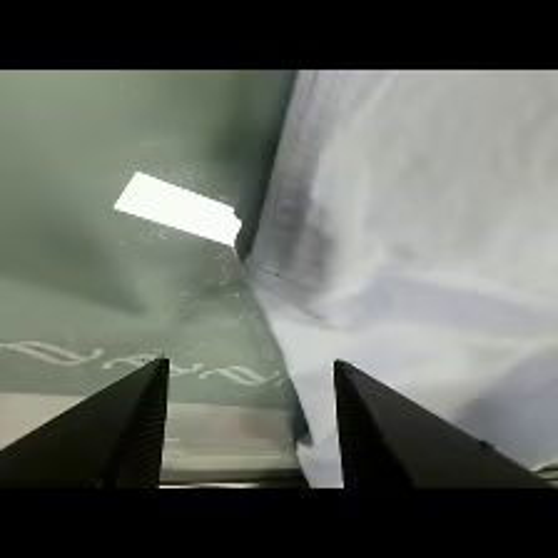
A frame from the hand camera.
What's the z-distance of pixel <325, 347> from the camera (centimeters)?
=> about 23.4 cm
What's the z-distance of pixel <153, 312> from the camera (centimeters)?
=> about 18.4 cm
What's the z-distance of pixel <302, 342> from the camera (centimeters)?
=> about 22.6 cm
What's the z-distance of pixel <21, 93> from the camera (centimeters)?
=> about 12.0 cm
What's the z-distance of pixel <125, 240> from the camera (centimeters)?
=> about 15.8 cm
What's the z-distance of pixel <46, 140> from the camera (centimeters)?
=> about 12.9 cm
